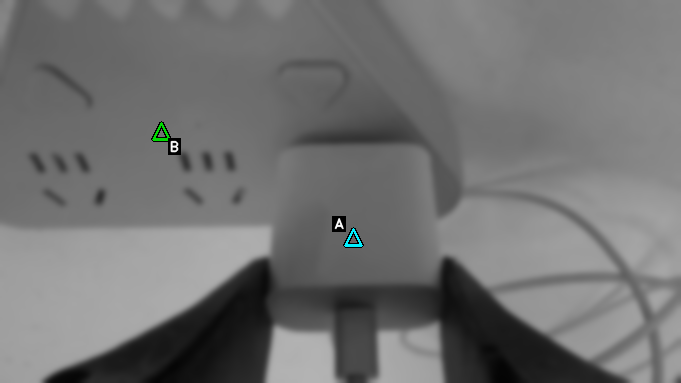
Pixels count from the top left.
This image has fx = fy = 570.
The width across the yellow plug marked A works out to four centimetres.
